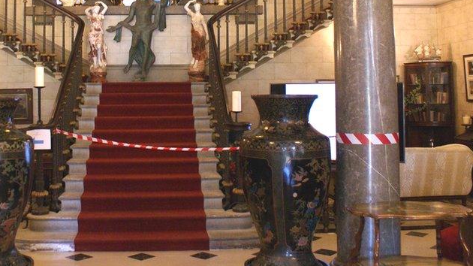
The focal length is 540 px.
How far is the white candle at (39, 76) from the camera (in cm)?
633.6
